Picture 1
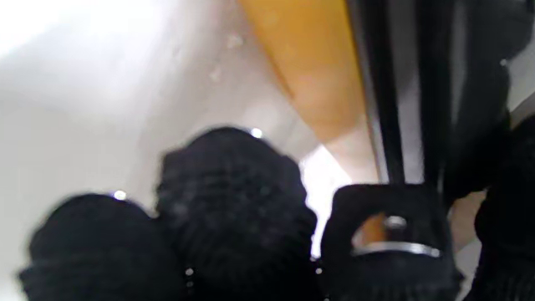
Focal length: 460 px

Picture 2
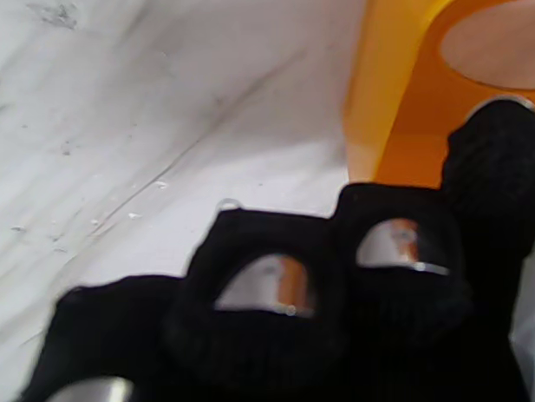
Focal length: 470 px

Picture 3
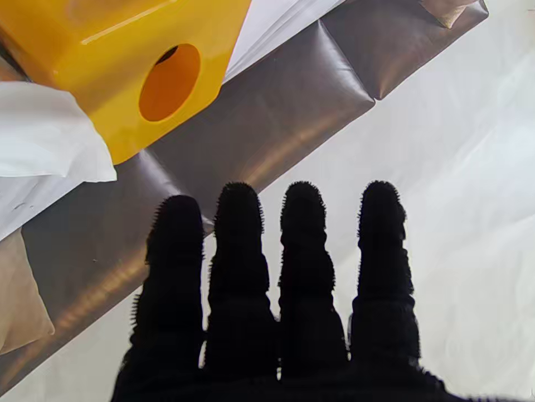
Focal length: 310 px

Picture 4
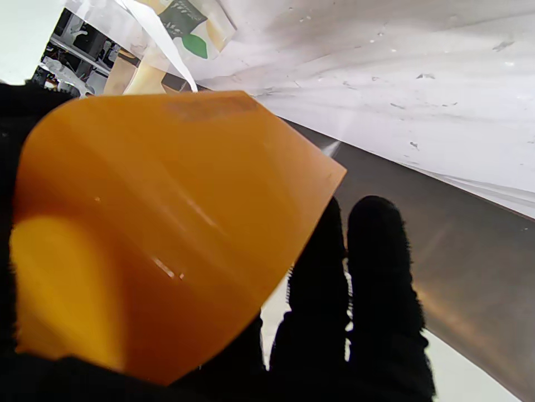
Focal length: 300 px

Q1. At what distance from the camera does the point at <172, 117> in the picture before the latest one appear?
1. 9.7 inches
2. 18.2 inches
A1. 1. 9.7 inches

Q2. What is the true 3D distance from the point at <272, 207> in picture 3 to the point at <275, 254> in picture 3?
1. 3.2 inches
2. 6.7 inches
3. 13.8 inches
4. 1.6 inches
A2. 1. 3.2 inches

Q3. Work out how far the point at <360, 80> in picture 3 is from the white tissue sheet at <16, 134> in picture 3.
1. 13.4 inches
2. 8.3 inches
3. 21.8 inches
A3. 3. 21.8 inches

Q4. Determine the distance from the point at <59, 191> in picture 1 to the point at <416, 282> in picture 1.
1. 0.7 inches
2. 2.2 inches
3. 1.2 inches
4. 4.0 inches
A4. 4. 4.0 inches

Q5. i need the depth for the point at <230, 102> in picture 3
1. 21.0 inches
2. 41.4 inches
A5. 1. 21.0 inches

